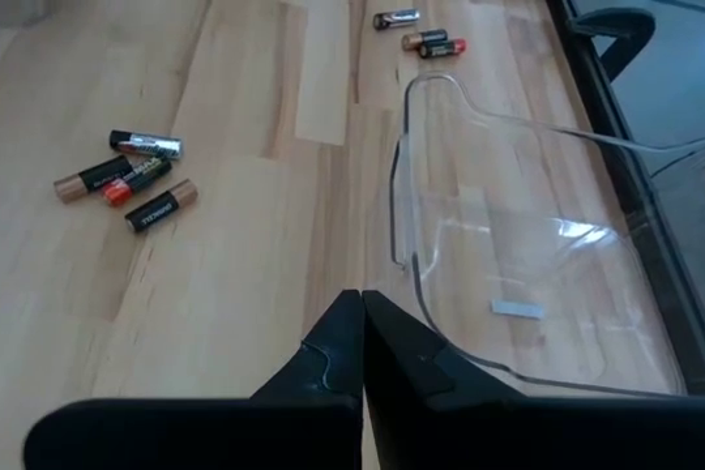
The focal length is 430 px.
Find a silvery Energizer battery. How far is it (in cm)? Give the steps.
Position in the image: (131, 142)
Edge pixels: (110, 139), (181, 150)
Size in pixels = sqrt((181 - 110)^2 + (150 - 139)^2) = 72 px
Physical size ≈ 4.8 cm
Depth = focal length * physical size / size in pixels = 430 * 4.8 / 72 = 28.7 cm
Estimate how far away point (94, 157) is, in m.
0.295
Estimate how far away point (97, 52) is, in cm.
34.3
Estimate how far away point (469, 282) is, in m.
0.301
